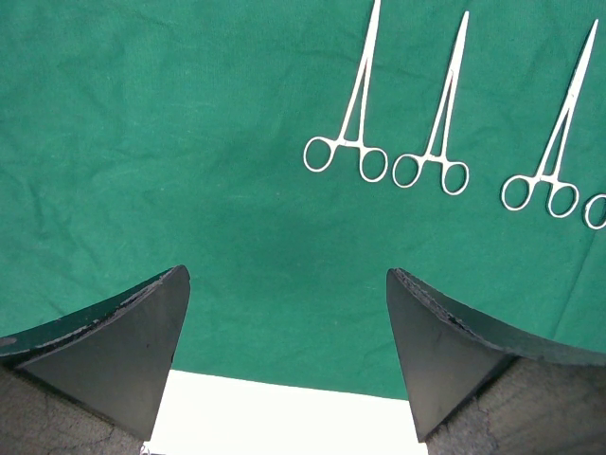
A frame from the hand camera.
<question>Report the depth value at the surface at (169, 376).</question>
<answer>Roughly 34.7cm from the viewpoint.</answer>
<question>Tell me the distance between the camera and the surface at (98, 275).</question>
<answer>31.6cm from the camera.</answer>
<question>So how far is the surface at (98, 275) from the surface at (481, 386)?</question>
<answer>About 32.2cm apart.</answer>
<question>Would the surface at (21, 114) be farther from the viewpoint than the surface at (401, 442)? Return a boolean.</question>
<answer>False</answer>
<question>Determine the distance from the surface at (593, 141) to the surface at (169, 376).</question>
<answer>About 43.0cm apart.</answer>
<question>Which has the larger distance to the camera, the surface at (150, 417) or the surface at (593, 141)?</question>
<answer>The more distant is the surface at (593, 141).</answer>
